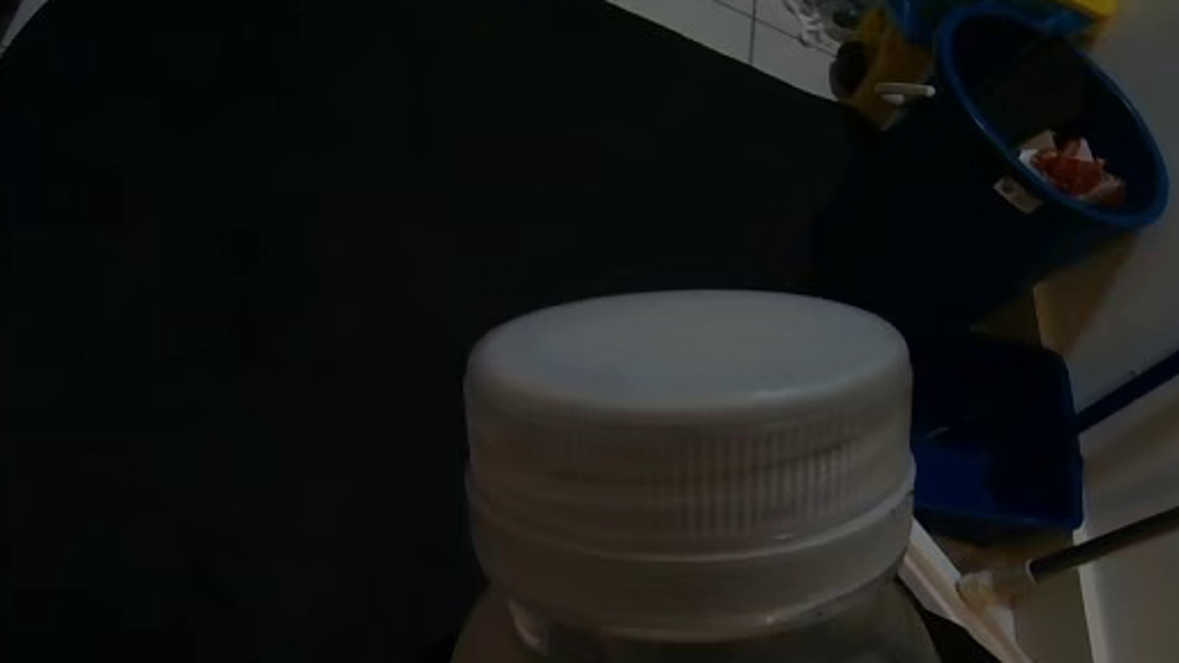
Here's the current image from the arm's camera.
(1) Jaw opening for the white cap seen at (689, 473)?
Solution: ~0.03 metres
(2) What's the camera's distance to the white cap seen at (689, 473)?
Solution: ~0.06 metres
